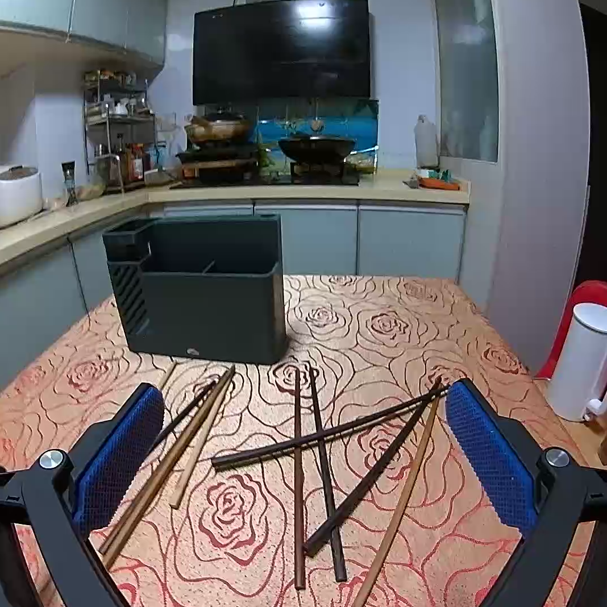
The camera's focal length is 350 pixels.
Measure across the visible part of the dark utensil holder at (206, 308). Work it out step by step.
True size ~ 17.2 cm
Edges: (193, 216), (196, 359)
Size in pixels = sqrt((196 - 193)**2 + (359 - 216)**2) = 143 px
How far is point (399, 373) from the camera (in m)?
0.381
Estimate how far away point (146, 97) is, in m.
1.517
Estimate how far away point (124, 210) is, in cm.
110.1
